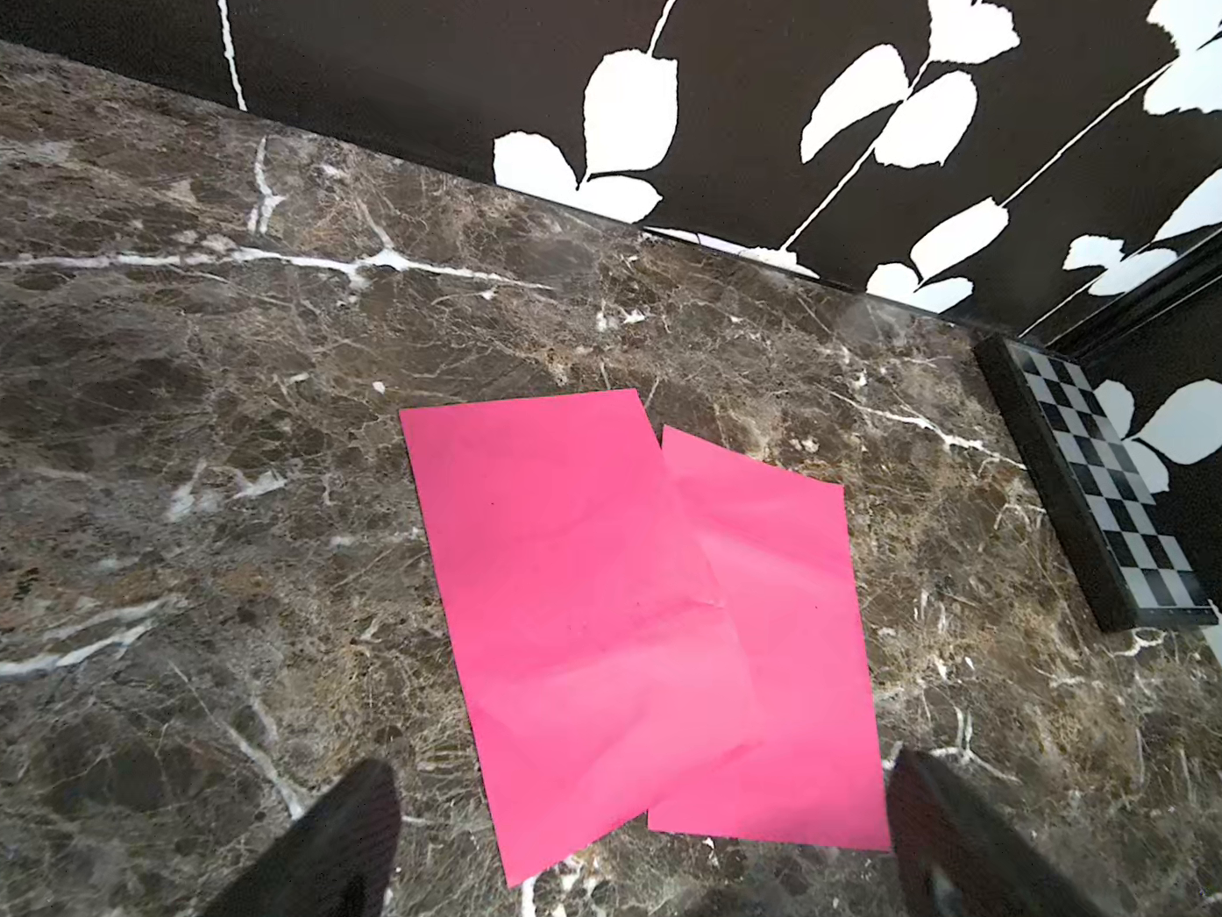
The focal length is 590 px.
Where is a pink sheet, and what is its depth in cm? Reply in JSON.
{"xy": [800, 791], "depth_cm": 31.1}
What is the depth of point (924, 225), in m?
0.563
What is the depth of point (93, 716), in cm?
20.6
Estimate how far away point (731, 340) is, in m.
0.459
